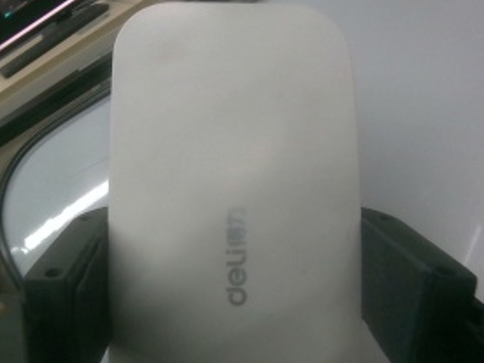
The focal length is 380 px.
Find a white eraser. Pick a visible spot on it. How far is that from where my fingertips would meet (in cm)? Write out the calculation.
Where the fingertips would meet: pixel (227, 234), depth ~ 11.4 cm
White eraser: pixel (234, 185), depth ~ 9.1 cm
Ahead = object depth - fingertip depth = 9.1 - 11.4 = -2.3 cm
Right of the fingertips ~ 0.0 cm
Down from the fingertips ~ -1.3 cm
Total distance = sqrt(ahead**2 + right**2 + down**2) = sqrt((-2.3)**2 + 0.0**2 + (-1.3)**2) = 2.6 cm
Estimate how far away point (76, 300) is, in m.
0.071
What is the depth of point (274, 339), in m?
0.088
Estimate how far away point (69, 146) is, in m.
0.122
